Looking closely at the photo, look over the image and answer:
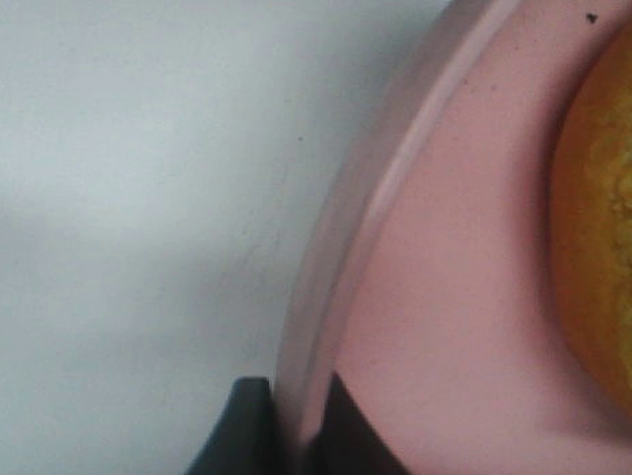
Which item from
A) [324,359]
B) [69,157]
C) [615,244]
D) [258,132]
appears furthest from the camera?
[258,132]

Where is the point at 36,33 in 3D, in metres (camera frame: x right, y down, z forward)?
(-0.063, -0.046, 0.151)

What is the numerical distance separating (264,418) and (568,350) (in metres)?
0.066

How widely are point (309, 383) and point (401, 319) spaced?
30 millimetres

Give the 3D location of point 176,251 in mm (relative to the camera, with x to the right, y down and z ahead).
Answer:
(-38, 4, 181)

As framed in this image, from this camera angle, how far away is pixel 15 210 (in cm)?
15.7

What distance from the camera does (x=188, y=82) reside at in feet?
0.576

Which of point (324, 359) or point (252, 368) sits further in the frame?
point (252, 368)

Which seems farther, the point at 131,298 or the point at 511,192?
the point at 131,298

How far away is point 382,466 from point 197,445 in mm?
124

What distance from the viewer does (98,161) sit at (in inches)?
6.52

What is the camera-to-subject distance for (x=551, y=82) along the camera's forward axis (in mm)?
119

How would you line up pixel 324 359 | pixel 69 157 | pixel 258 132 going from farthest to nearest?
pixel 258 132 → pixel 69 157 → pixel 324 359

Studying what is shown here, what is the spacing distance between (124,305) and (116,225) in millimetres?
22

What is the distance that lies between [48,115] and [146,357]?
69 millimetres

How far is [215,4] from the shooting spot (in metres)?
0.175

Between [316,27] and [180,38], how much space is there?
0.140 feet

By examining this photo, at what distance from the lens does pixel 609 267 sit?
119mm

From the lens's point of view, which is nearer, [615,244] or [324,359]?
[324,359]

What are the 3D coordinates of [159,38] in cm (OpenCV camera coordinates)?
(-3.9, -4.9, 16.8)

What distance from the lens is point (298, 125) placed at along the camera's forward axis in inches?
7.79

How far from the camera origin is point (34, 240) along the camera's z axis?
0.160 meters

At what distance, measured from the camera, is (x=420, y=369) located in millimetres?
121
